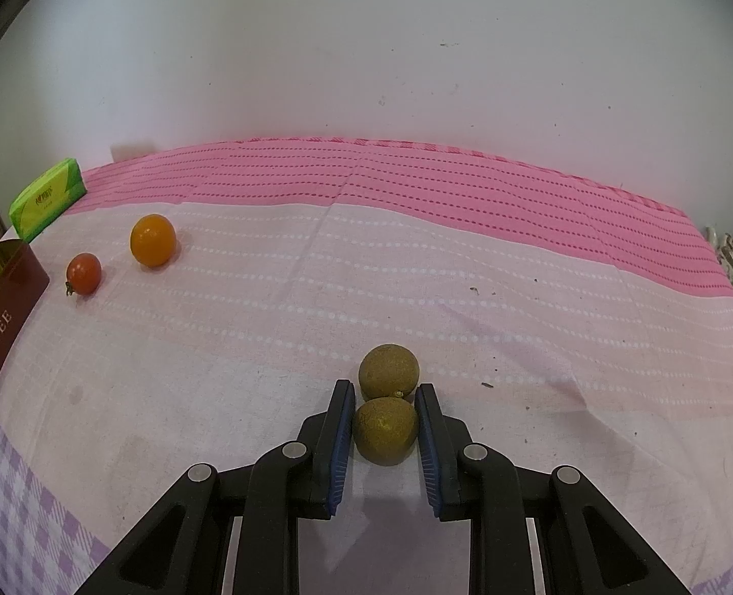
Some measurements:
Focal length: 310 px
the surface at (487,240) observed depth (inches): 8.0
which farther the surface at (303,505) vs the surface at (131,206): surface at (131,206)
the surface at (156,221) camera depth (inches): 6.8
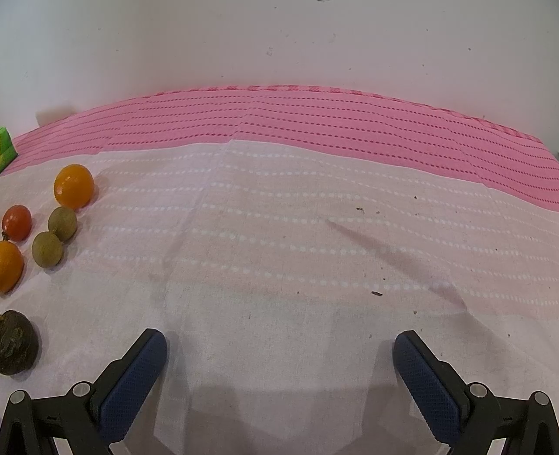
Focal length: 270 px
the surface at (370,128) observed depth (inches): 9.4
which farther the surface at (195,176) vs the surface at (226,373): surface at (195,176)
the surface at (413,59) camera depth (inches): 10.1
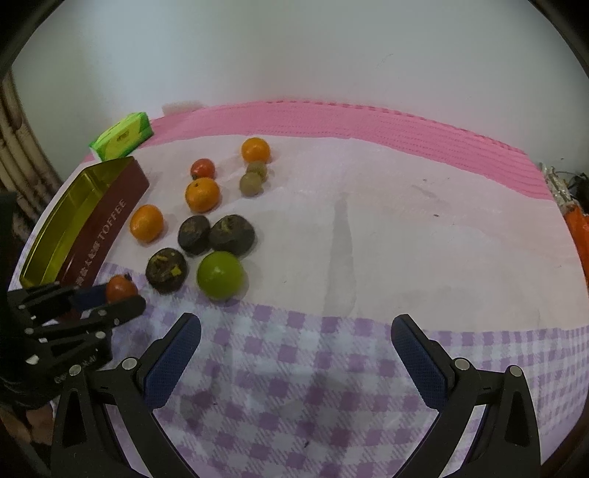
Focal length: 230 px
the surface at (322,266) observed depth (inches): 7.2
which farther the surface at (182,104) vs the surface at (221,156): surface at (182,104)
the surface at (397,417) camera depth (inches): 4.5
